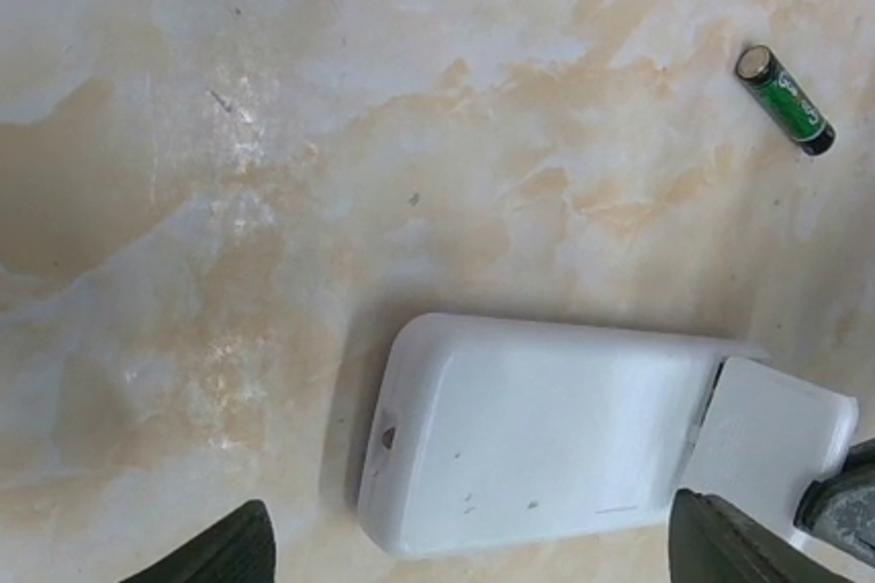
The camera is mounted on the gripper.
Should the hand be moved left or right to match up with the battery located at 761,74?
right

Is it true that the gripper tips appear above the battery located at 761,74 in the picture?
no

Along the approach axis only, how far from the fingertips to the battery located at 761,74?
approximately 12.8 cm

